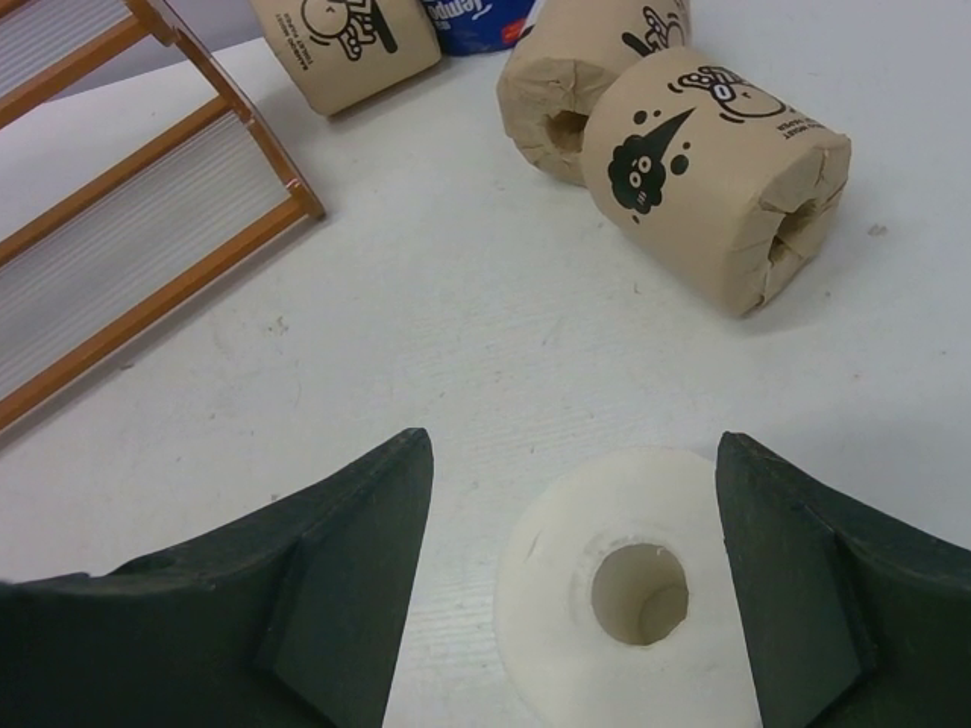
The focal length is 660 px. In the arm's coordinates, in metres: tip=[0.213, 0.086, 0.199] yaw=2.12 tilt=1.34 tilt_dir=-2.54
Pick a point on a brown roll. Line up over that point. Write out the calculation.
Brown roll: at (587, 37)
Spot straight below the gripper: (639, 535)
Gap right in the image ≈ -0.018 m
Gap up in the image ≈ 0.276 m
Image right, in the arm's axes = (cos(yaw), sin(yaw)) = (cos(2.12), sin(2.12)) = (-0.522, 0.853)
Image up, in the arm's axes = (-sin(yaw), cos(yaw)) = (-0.853, -0.522)
Move = gap right * image right + gap up * image up = -0.018 * (-0.522, 0.853) + 0.276 * (-0.853, -0.522) = (-0.226, -0.159) m
Target = tip + move = (0.213, 0.086) + (-0.226, -0.159) = (-0.013, -0.073) m
Length of the move = sqrt((-0.226)^2 + (-0.159)^2) = 0.276 m
Lined up before moving (within 0.02 m)? 0.276 >= 0.02, so no
